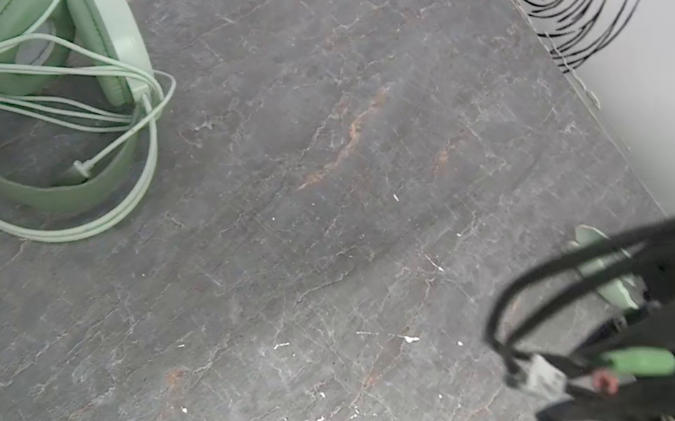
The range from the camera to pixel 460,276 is 54.3 centimeters.
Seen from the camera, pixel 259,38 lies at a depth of 59.5 centimeters.
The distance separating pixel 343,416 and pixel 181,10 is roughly 45.5 centimeters.
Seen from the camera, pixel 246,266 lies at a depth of 47.9 centimeters.
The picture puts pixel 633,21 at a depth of 68.7 centimeters.
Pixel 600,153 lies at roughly 68.1 centimeters from the camera.
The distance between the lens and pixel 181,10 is 57.9 centimeters.
